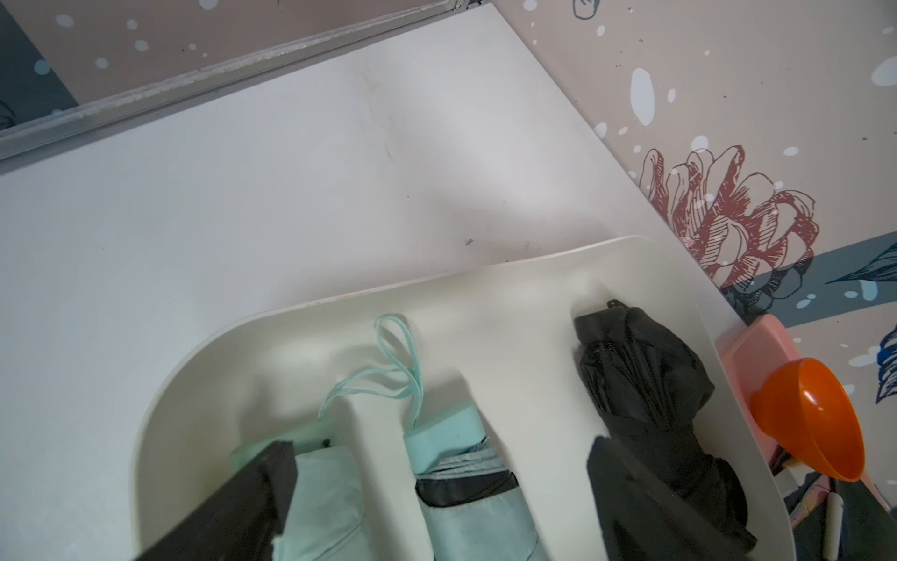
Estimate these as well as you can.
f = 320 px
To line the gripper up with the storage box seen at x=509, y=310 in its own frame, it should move 0.06 m right and 0.07 m down.
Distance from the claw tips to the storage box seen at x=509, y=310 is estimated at 0.19 m.
